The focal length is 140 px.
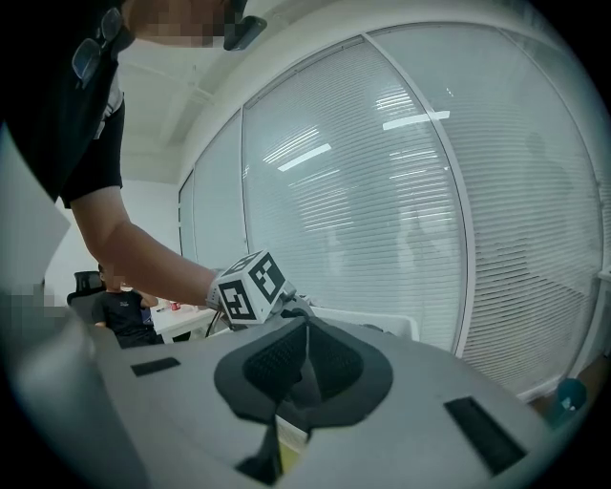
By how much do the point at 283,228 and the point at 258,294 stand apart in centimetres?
64.8

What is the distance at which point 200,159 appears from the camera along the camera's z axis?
1.400 m

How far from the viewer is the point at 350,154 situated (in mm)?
571

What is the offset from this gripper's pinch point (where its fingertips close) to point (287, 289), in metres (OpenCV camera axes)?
(-0.020, 0.015, 0.098)

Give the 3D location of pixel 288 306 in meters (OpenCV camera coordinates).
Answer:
(-0.029, 0.103, 0.225)

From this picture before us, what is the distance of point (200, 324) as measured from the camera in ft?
2.351

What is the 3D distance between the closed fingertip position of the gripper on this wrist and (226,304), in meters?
0.112

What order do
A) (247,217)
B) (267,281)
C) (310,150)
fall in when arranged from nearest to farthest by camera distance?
(267,281), (310,150), (247,217)

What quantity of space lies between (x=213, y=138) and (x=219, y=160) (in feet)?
1.408

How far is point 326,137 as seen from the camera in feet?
2.028

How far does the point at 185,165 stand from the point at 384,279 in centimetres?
289.9

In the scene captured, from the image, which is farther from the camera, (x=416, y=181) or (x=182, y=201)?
(x=182, y=201)

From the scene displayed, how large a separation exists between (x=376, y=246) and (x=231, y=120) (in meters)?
1.612

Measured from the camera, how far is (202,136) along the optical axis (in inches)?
54.77

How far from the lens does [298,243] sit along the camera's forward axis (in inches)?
29.18

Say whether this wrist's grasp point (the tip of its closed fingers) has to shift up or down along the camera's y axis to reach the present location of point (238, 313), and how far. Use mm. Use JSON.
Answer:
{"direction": "down", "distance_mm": 33}

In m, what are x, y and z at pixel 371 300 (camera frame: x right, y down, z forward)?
(0.284, 0.249, 0.574)

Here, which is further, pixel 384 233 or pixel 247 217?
pixel 247 217

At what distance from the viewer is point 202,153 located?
1358mm

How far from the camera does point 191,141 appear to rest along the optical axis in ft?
5.478

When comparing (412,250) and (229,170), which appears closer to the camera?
(412,250)

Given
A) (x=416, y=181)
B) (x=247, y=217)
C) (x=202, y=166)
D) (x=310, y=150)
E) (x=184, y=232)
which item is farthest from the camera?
(x=184, y=232)

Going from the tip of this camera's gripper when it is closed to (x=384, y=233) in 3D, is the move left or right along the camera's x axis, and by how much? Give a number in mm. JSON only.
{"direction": "right", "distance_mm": 316}

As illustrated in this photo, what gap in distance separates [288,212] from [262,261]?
609 millimetres

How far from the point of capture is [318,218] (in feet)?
2.216

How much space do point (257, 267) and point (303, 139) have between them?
2.578 ft

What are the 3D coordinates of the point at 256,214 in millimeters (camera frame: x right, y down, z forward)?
(-320, -184, 882)
